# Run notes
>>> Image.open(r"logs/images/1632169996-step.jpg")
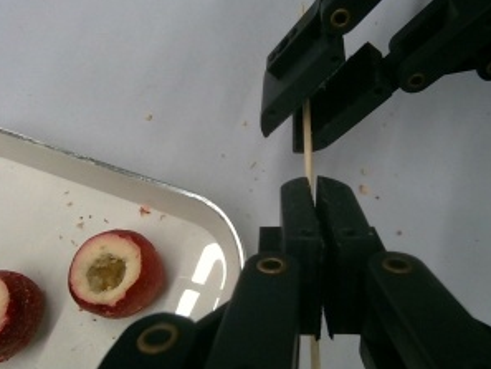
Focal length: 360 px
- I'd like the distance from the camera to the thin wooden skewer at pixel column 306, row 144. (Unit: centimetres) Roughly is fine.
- Around 13 centimeters.
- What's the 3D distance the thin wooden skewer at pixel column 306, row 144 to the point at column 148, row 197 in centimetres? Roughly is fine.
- Around 7 centimeters.
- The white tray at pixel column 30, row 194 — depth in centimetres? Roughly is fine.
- Around 16 centimeters.
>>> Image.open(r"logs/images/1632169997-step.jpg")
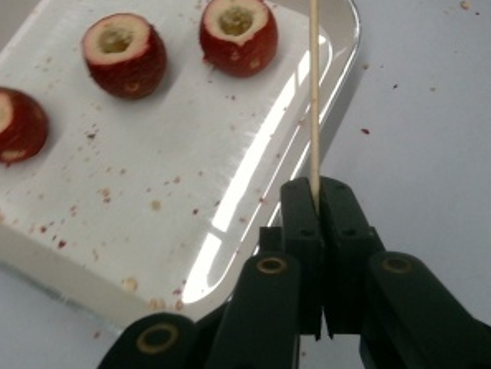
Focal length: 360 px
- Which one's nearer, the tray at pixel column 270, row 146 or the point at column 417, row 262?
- The point at column 417, row 262.
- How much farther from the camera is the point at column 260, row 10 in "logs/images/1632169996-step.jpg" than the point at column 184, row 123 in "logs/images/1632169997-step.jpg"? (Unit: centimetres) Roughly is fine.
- 4 centimeters.
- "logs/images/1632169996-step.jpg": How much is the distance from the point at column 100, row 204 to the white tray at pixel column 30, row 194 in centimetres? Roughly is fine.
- Around 3 centimeters.
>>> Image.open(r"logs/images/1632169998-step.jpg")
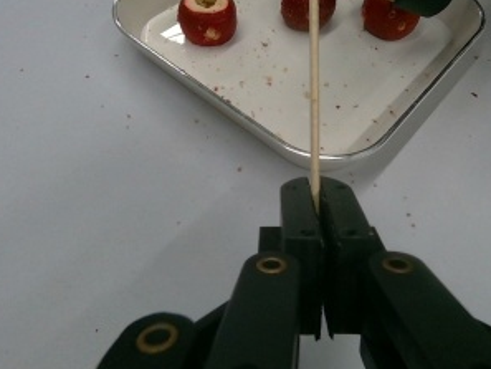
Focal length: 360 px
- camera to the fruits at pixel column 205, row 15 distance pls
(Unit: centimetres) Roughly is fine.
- Around 17 centimeters.
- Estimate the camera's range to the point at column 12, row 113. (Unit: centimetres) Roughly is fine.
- Around 17 centimeters.
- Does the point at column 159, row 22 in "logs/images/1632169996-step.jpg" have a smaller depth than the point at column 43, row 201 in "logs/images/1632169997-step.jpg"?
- No.
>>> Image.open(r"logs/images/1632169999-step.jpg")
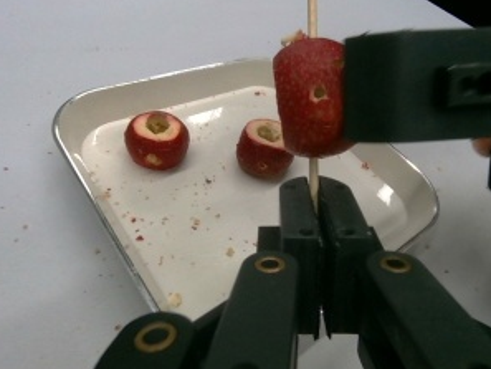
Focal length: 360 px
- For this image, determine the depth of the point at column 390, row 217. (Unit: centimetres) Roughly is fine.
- Around 18 centimeters.
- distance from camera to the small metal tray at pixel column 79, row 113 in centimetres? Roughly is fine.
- Around 18 centimeters.
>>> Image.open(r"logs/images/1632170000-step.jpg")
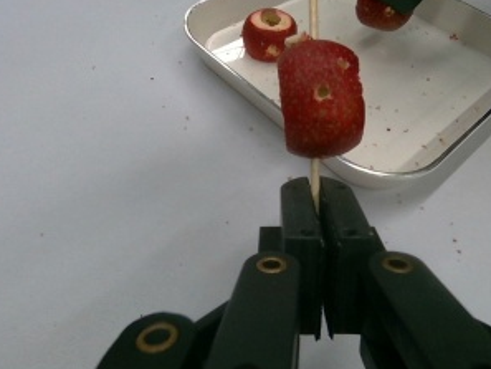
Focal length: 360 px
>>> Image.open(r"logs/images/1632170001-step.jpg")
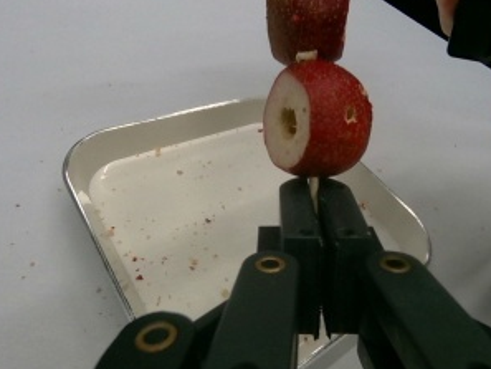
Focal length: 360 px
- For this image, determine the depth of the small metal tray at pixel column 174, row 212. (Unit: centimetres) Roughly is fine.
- Around 19 centimeters.
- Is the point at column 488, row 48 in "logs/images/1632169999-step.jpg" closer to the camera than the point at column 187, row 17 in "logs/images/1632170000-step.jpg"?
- Yes.
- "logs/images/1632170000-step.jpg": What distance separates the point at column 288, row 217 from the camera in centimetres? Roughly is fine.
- Around 8 centimeters.
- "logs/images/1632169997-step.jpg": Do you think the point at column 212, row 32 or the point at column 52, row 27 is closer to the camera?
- The point at column 212, row 32.
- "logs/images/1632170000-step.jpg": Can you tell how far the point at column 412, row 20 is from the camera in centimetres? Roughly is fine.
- Around 22 centimeters.
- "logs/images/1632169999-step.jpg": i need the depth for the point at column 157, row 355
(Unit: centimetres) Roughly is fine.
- Around 5 centimeters.
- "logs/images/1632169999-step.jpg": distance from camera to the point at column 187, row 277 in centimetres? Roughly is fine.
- Around 14 centimeters.
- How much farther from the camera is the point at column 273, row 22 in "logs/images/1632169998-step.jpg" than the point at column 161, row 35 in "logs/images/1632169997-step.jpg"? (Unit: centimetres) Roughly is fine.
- 4 centimeters.
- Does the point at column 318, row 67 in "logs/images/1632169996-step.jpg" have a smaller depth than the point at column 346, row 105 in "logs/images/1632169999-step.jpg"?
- No.
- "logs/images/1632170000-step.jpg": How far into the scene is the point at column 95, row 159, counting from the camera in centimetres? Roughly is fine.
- Around 16 centimeters.
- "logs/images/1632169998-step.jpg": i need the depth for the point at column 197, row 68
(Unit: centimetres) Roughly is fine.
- Around 18 centimeters.
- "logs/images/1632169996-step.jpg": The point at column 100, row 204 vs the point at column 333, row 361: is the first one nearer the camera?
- No.
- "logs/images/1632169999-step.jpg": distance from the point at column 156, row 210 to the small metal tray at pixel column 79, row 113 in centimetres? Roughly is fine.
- Around 6 centimeters.
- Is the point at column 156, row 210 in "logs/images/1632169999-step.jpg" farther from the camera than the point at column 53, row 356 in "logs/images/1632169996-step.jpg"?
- Yes.
